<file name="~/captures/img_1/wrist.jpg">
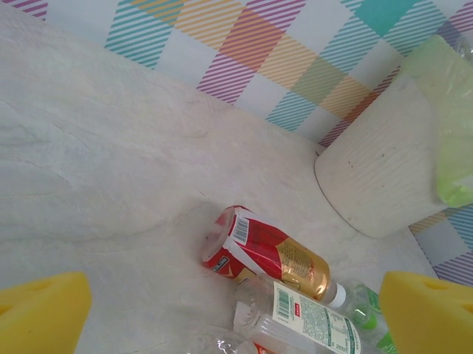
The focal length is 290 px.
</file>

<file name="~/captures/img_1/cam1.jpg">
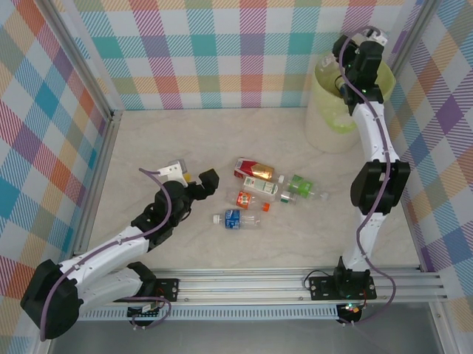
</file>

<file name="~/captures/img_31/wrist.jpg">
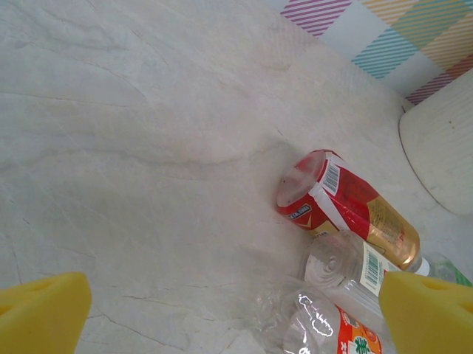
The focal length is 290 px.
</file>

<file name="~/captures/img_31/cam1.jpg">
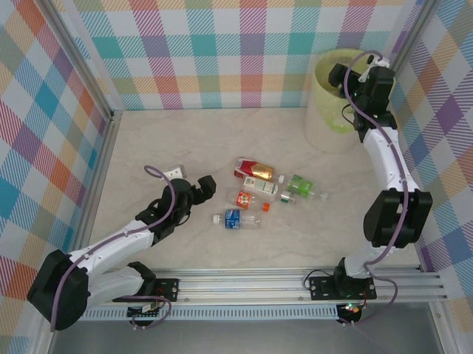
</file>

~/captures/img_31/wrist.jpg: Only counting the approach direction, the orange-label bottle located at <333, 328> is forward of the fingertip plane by 6.5 cm.
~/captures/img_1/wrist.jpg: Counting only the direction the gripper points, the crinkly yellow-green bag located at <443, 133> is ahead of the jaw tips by 32.9 cm.
